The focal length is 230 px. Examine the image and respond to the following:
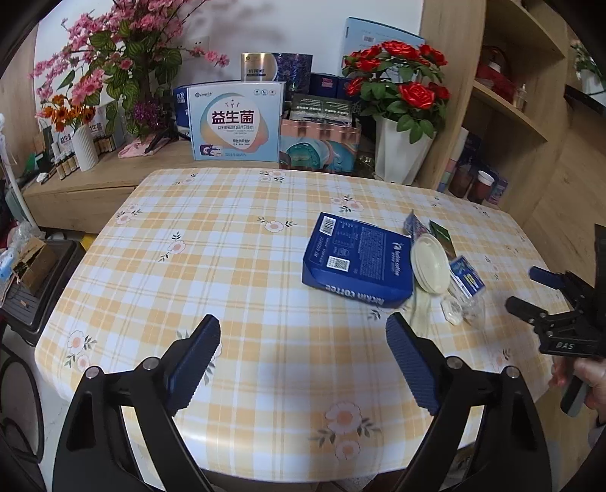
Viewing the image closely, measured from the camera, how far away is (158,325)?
245 mm

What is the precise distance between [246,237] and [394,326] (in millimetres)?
304

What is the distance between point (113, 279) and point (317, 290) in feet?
1.05

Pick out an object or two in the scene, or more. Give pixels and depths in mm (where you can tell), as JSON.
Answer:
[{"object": "blue label", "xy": [467, 289], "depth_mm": 294}, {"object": "round cream lid", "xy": [430, 262], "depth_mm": 317}, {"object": "flat blue coffee box", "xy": [356, 259], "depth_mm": 306}, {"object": "green-gold packet", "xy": [441, 236]}, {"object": "checked tablecloth", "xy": [235, 265], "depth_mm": 328}, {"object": "wooden sideboard", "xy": [94, 181]}]

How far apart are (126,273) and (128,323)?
0.306ft

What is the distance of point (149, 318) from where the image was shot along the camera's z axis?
0.816 ft

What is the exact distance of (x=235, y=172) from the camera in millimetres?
524

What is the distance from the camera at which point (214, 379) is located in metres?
0.21

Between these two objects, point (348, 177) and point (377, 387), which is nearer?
point (377, 387)

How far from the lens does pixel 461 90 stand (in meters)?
0.37

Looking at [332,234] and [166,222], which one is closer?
[332,234]

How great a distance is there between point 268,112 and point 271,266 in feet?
1.44

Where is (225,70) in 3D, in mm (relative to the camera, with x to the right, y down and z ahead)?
(-284, -682, 648)

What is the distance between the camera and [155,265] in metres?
0.31

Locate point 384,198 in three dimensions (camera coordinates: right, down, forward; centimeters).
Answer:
(19.1, -12.4, 50.6)

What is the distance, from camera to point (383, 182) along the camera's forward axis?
1.846 ft

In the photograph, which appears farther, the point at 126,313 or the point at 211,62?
the point at 211,62

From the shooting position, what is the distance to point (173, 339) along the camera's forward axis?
23.7cm
